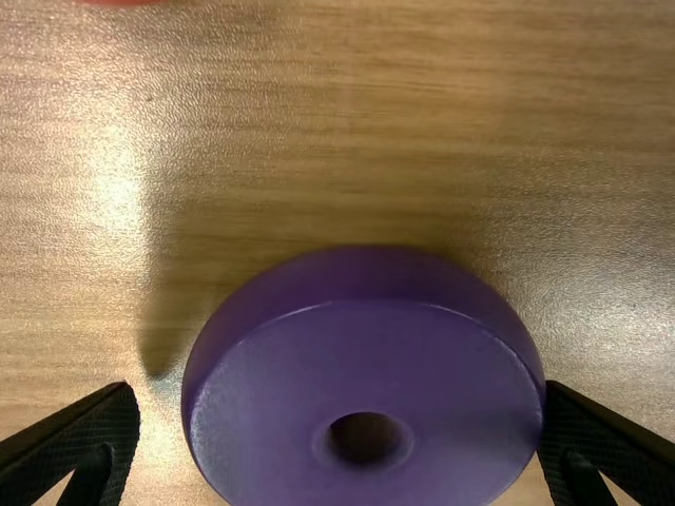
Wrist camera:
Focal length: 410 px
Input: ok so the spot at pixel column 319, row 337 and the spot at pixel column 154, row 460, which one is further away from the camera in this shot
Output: The spot at pixel column 154, row 460
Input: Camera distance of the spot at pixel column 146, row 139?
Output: Roughly 7.5 centimeters
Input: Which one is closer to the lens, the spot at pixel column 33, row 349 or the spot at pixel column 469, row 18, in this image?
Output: The spot at pixel column 469, row 18
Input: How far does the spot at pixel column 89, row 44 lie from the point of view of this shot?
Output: Roughly 6.8 centimeters
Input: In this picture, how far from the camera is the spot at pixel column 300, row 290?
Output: Roughly 7.3 centimeters
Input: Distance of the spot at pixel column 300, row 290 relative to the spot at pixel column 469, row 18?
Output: Roughly 5.4 centimeters
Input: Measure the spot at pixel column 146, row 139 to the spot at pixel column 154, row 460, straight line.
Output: Roughly 9.1 centimeters
